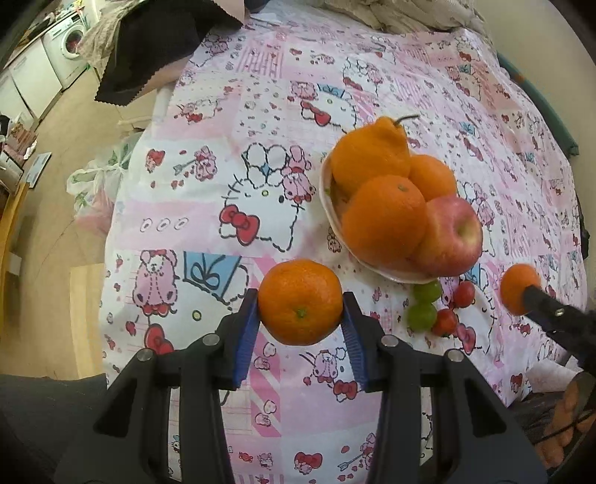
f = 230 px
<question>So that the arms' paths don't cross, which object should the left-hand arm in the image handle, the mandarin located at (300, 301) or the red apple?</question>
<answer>the mandarin</answer>
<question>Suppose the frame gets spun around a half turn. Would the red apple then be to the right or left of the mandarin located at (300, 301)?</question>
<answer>left</answer>
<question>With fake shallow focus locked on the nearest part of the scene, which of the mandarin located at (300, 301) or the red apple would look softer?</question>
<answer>the red apple</answer>
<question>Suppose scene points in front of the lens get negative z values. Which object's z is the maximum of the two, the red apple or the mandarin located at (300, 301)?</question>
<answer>the mandarin</answer>
